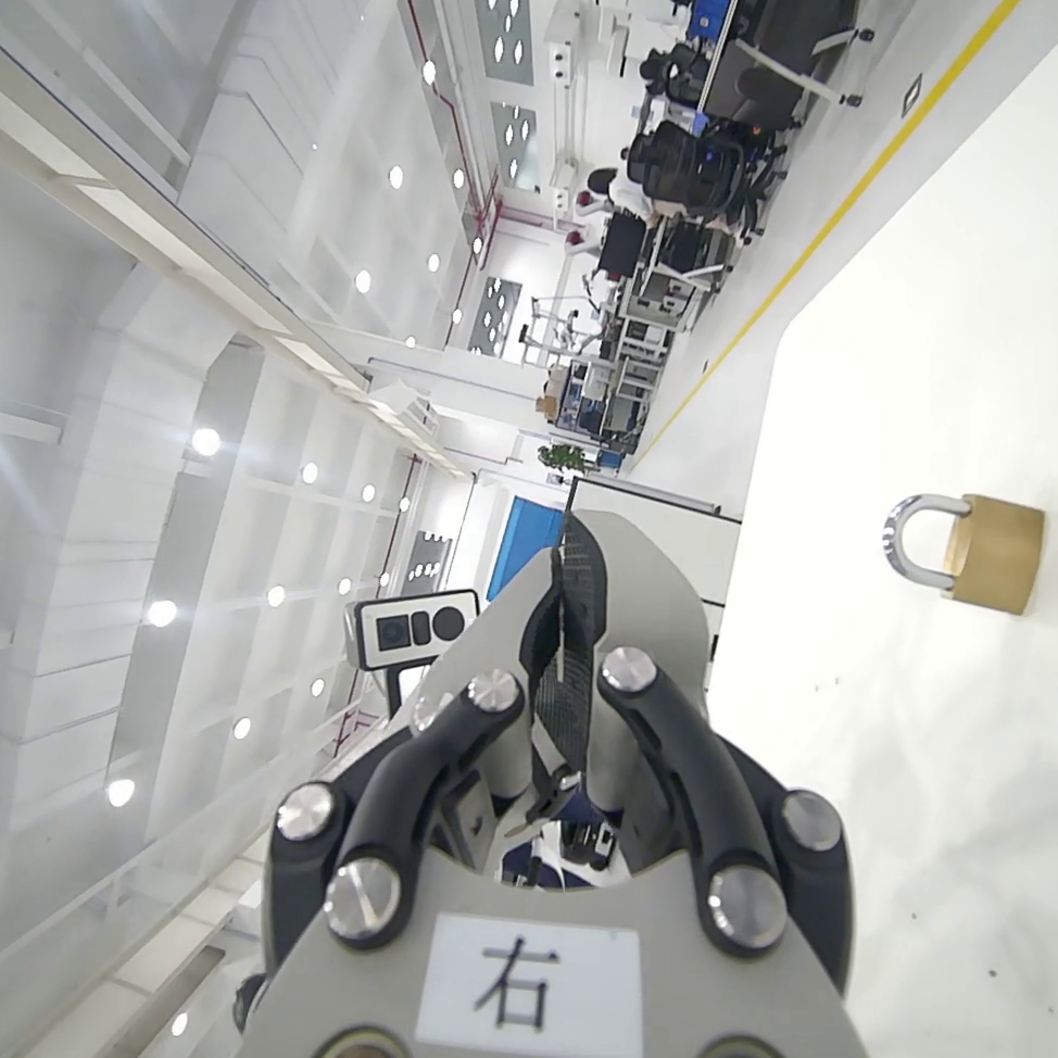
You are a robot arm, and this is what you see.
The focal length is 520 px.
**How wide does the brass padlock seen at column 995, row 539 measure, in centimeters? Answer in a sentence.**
The real width of the brass padlock seen at column 995, row 539 is roughly 4.1 centimeters.

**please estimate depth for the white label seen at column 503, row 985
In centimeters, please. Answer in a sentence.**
The estimated depth of the white label seen at column 503, row 985 from the camera is 4.9 centimeters.

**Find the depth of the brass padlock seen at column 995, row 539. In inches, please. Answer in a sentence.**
The brass padlock seen at column 995, row 539 lies at roughly 7.7 inches from the camera.

